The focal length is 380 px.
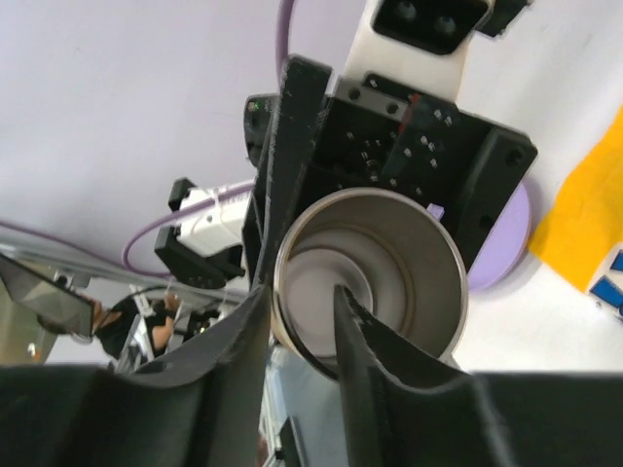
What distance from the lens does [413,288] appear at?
7.11 inches

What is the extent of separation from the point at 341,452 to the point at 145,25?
0.86 m

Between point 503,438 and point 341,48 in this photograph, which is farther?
point 341,48

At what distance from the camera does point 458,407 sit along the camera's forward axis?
0.04 meters

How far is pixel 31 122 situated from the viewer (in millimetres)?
708

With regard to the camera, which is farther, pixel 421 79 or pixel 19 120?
pixel 19 120

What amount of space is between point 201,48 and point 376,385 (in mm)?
770

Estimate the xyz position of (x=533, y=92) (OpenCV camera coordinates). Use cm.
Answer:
(32.4, -21.0, 55.0)

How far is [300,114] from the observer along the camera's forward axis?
0.17m

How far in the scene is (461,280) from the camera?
15.7 cm

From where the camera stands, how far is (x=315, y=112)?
0.17 metres

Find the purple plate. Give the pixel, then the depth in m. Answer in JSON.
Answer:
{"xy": [516, 243], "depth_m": 0.507}

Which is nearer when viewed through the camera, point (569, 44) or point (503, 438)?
point (503, 438)

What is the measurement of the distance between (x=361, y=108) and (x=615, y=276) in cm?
36.9

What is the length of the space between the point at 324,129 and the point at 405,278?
3.38 inches

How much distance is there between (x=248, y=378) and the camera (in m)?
0.08

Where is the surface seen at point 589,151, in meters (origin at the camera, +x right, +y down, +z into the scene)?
(0.333, -0.103, 0.452)

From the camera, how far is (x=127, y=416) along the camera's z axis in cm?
3.4
